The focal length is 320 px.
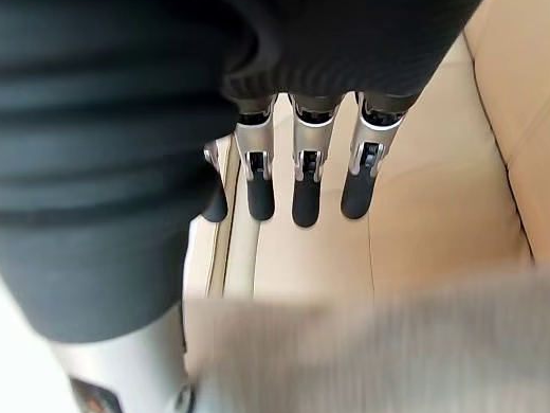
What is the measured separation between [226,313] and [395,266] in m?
0.31

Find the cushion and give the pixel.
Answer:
(415, 365)

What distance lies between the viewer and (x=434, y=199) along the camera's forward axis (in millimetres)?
383

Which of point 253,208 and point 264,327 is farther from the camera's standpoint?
point 253,208

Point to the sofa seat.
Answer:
[436,205]

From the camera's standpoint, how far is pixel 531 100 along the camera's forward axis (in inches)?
12.86

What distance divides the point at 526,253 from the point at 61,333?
0.39 metres

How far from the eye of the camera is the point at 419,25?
6.7 cm

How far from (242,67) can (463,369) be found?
10.1 cm

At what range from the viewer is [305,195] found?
191 mm

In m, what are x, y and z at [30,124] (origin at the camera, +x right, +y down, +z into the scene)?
(-0.038, -0.013, 0.051)

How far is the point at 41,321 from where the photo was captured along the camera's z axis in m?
0.07

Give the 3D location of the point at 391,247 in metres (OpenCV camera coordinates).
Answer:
(0.143, 0.050, 0.381)

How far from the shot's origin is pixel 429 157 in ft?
1.35

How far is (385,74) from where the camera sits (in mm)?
82

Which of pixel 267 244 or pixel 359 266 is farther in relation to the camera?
pixel 267 244

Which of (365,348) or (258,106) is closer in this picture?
(365,348)

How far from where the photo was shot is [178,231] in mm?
68

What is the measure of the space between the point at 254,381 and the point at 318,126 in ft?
0.36
